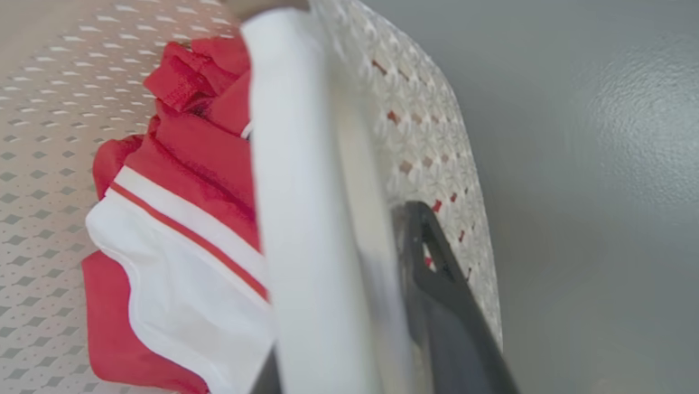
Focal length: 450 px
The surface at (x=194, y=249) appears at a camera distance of 0.18 meters.
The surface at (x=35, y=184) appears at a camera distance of 0.24 meters.
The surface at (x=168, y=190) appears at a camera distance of 0.18 meters.
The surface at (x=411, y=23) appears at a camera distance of 0.24 meters.
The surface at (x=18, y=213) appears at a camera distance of 0.24 meters.
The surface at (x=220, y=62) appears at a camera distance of 0.18 meters.
